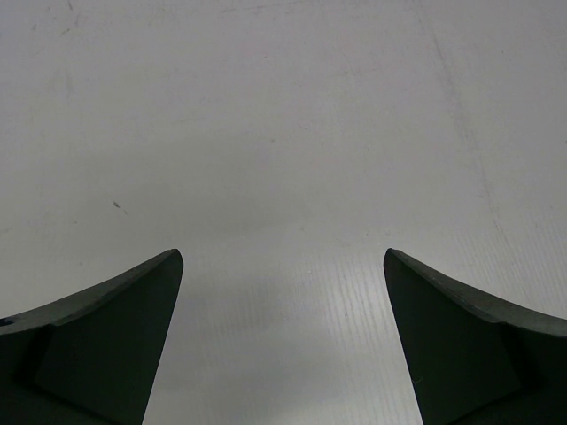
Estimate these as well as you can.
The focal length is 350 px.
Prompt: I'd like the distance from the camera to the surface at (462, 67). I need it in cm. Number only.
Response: 31.4

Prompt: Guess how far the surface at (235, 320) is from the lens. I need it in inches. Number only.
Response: 9.9

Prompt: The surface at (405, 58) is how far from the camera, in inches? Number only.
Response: 12.4

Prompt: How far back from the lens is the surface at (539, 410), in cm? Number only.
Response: 6.3

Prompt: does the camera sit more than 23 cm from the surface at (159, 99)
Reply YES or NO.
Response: YES.

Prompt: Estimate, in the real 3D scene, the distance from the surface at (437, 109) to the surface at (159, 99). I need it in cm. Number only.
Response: 24.1

